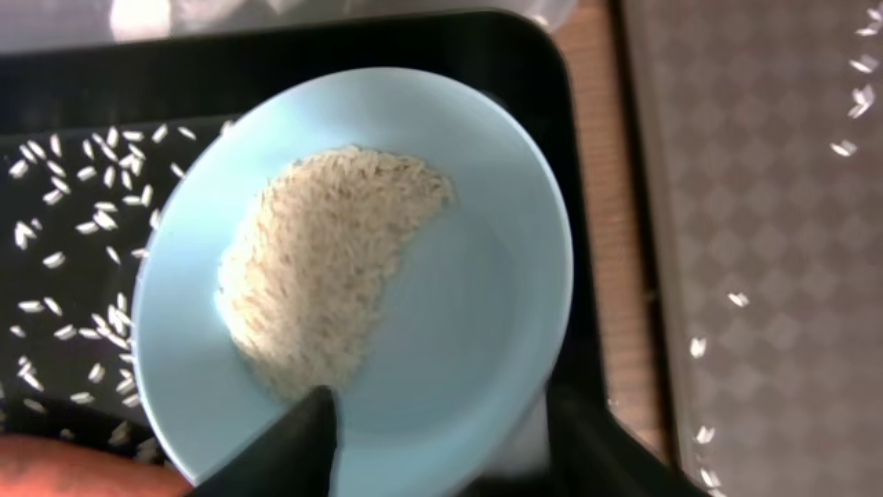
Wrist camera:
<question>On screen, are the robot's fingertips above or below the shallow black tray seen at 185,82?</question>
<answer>below</answer>
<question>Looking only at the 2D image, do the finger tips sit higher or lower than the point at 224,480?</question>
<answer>higher</answer>
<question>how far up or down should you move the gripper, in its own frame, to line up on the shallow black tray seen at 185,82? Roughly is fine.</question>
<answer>up: 2in</answer>
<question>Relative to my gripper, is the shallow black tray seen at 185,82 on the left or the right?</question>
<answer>left</answer>
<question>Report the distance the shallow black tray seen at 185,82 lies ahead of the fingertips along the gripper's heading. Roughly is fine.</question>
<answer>approx. 4in</answer>
